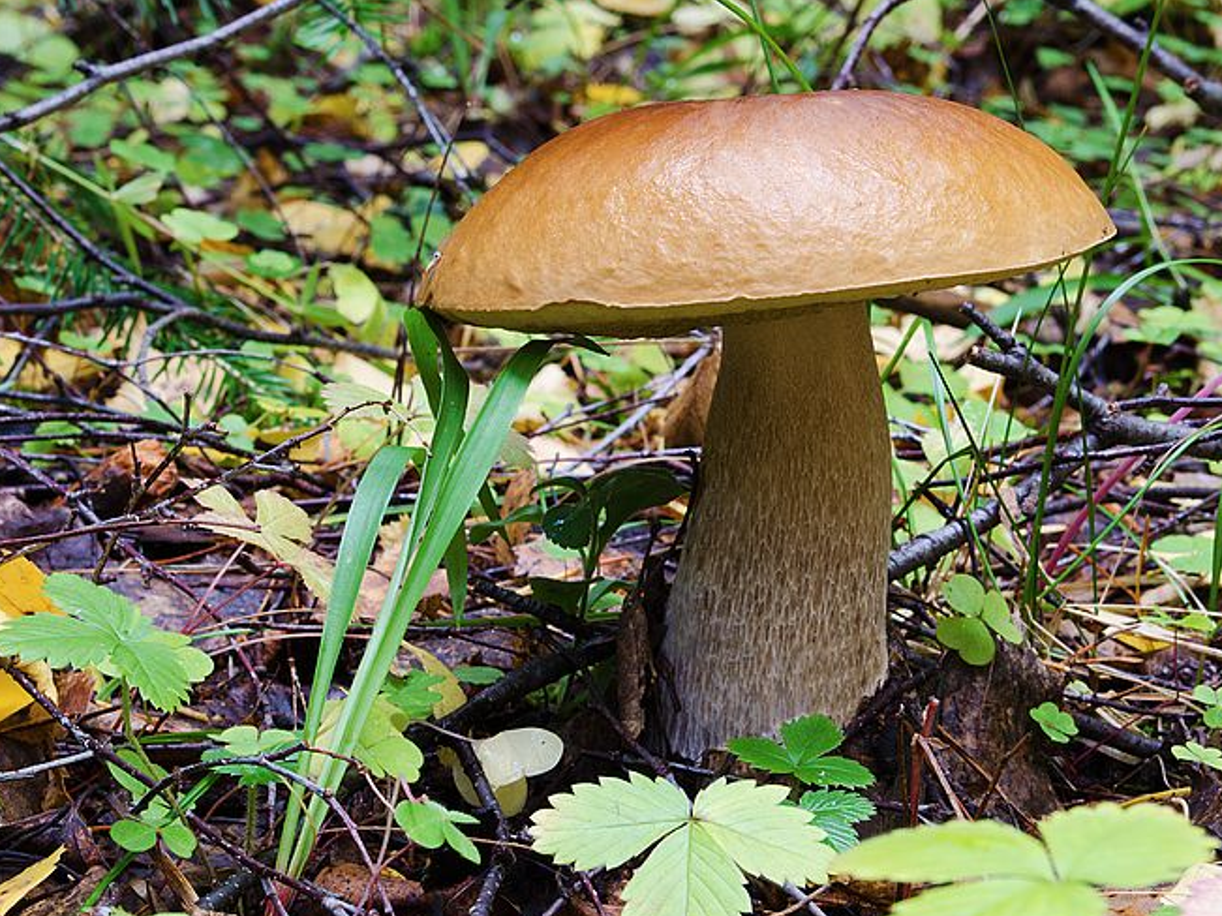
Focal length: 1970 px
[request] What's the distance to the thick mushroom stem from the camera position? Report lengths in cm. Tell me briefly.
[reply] Somewhere near 40.6 cm.
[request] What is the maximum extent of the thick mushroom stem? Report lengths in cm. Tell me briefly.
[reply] Best guess, 9.0 cm.
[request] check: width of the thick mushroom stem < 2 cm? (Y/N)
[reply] N
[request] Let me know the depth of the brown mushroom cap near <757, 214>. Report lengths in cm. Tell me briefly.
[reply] Approximately 33.7 cm.
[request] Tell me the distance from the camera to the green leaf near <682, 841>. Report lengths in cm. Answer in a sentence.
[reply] It's 33.4 cm away.
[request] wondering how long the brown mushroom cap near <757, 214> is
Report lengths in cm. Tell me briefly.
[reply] Probably 11.2 cm.
